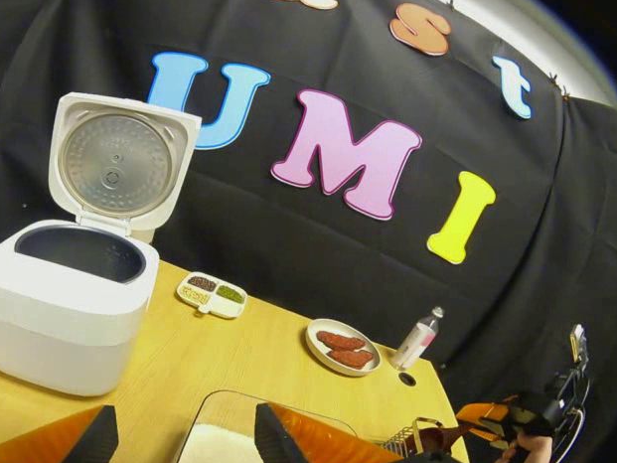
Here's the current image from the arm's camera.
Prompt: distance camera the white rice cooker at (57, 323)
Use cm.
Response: 21.5

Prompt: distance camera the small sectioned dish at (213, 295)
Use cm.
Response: 69.1

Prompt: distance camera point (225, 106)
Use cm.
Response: 75.4

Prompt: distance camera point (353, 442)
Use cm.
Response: 10.4

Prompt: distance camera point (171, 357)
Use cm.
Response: 44.5

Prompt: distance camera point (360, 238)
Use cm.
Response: 87.2

